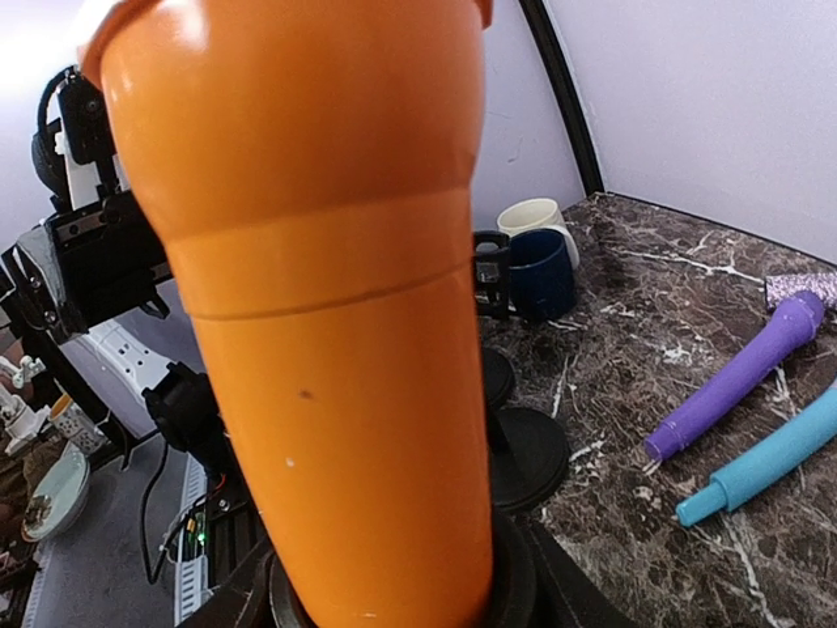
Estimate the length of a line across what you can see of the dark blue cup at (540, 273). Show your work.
Actual size ≈ 11.3 cm
Edges: (537, 229), (545, 319)
Size in pixels = √((545 - 537)² + (319 - 229)²) = 90 px
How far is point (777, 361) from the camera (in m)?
0.298
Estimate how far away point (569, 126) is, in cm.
74.5
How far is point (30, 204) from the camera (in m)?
0.526
